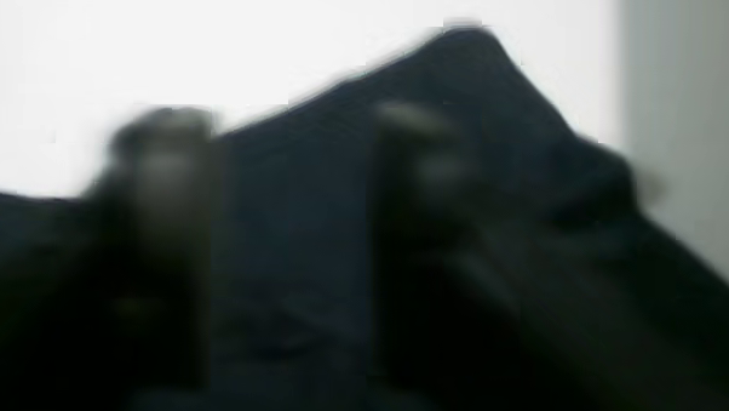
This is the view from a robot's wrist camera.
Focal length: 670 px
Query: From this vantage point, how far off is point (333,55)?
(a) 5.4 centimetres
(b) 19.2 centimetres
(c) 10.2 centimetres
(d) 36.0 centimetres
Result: (d) 36.0 centimetres
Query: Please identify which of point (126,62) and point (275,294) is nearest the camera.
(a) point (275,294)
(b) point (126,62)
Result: (a) point (275,294)
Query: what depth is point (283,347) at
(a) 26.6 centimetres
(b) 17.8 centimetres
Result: (a) 26.6 centimetres
